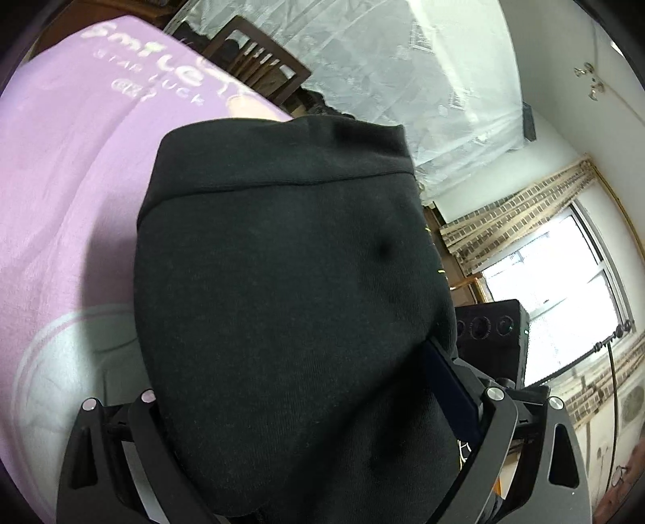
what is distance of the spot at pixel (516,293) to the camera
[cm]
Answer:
About 142cm
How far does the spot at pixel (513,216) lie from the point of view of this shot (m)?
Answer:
About 1.25m
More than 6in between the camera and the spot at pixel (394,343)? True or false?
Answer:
False
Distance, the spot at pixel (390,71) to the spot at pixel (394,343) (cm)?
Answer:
About 117cm
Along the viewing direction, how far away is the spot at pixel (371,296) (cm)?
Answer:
About 11cm
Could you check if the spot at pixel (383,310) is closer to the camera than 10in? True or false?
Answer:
True
